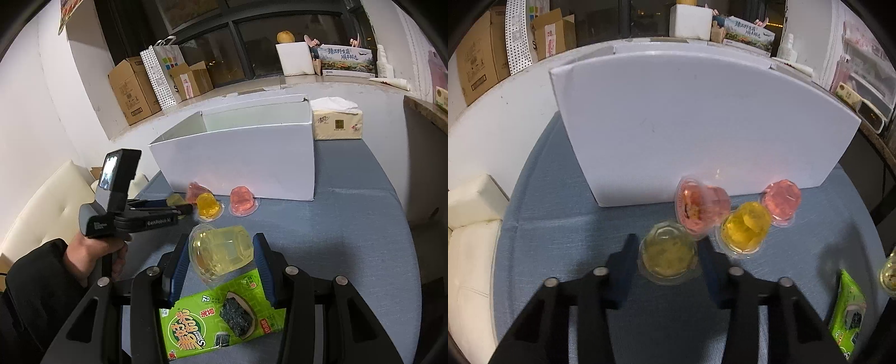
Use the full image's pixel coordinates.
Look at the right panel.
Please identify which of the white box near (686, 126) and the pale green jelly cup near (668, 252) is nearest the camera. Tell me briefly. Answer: It's the white box.
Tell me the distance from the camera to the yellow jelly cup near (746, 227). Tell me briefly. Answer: I'd estimate 4.5 inches.
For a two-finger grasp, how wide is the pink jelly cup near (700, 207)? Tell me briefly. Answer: 1.5 inches, roughly.
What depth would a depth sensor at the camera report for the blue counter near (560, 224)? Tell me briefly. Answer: Around 5.3 inches.
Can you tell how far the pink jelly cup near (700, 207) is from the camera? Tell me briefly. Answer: The pink jelly cup near (700, 207) sits about 4.7 inches away.
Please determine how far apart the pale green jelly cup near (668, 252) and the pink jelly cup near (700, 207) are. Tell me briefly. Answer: It comes to 1.5 inches.
